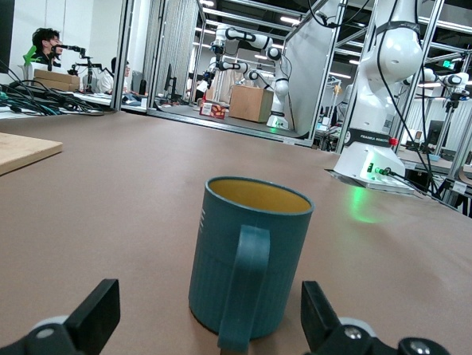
Question: lateral/vertical alignment correction for the cup @ (x=254, y=219)
A) right 24 mm; down 30 mm
B) left 24 mm; up 30 mm
C) left 24 mm; down 30 mm
D) right 24 mm; up 30 mm
Answer: D) right 24 mm; up 30 mm

Question: What's the camera depth reading for the cup @ (x=254, y=219)?
A) 185 mm
B) 29 mm
C) 54 mm
D) 100 mm
Answer: A) 185 mm

